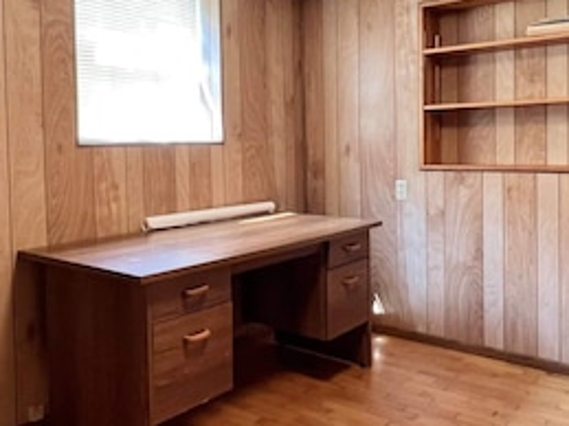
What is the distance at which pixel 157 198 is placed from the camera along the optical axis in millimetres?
2691

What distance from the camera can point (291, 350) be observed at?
126 inches

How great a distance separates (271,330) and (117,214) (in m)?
1.27

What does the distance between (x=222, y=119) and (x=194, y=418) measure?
1.54m

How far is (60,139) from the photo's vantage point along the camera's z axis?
7.33ft

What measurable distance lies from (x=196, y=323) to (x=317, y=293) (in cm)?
83

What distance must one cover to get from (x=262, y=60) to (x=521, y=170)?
158 centimetres

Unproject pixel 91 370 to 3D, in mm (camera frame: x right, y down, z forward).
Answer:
(-711, 555, 1990)

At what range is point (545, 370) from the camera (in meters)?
2.97

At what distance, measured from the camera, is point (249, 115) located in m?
3.21

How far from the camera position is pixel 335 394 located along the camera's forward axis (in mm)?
2679

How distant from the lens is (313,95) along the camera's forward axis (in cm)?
358

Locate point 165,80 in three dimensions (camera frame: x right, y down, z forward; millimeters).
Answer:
(-634, -707, 2763)

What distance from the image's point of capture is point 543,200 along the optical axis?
9.43ft

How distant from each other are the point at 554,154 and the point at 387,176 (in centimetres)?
89

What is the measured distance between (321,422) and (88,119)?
5.43 feet

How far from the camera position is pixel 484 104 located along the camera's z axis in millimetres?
2930

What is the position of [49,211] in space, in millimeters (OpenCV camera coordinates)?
(-995, -15, 2227)

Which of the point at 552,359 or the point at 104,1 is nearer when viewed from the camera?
the point at 104,1

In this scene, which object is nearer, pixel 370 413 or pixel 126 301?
pixel 126 301

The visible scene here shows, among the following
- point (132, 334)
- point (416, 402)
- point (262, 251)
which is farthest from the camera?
point (416, 402)

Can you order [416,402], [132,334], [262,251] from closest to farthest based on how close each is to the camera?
[132,334] → [262,251] → [416,402]

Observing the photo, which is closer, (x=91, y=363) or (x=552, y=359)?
(x=91, y=363)
